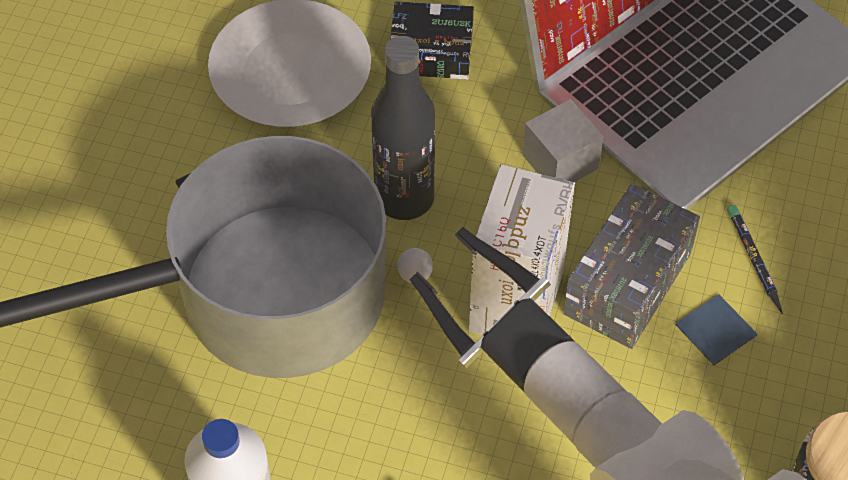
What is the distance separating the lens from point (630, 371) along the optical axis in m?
1.605

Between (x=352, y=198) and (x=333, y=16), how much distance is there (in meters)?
0.267

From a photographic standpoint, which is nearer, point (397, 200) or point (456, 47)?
point (397, 200)

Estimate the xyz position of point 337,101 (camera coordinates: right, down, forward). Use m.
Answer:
(-0.089, -0.143, 1.761)

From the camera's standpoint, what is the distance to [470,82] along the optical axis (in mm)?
1791

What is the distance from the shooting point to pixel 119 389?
5.232 ft

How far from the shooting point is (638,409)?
4.073 feet

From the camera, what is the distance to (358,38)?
71.03 inches

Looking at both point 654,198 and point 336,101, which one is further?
point 336,101

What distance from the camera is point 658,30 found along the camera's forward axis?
1814mm

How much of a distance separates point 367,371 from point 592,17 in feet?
1.481

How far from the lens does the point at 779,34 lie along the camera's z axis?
181.0 centimetres

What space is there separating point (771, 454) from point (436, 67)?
531 millimetres

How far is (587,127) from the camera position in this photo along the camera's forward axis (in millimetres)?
1691

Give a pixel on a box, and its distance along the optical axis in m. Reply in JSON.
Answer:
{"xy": [437, 36], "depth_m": 1.786}

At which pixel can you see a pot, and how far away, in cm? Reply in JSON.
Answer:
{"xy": [261, 258], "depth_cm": 166.8}

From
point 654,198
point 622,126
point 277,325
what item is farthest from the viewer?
point 622,126

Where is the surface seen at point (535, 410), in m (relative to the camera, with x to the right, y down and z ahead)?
(0.103, 0.158, 1.583)

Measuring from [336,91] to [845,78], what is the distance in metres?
0.530
